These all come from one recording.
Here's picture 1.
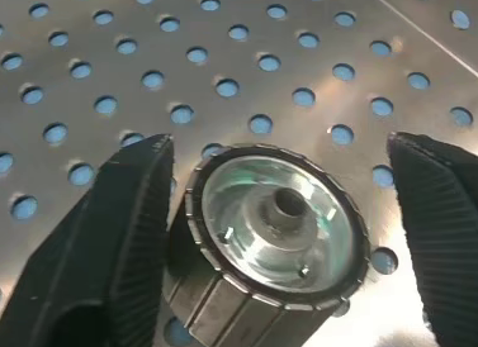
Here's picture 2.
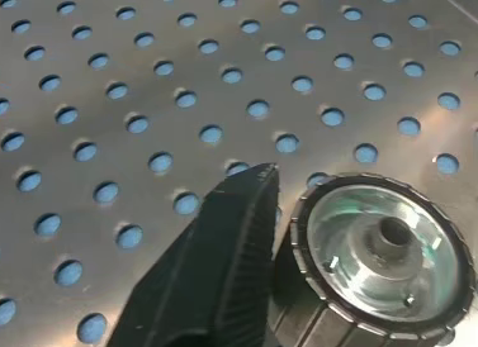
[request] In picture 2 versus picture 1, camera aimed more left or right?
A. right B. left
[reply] B.
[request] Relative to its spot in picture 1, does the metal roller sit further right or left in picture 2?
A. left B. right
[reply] B.
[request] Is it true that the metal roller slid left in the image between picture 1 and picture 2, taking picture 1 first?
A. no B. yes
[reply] A.
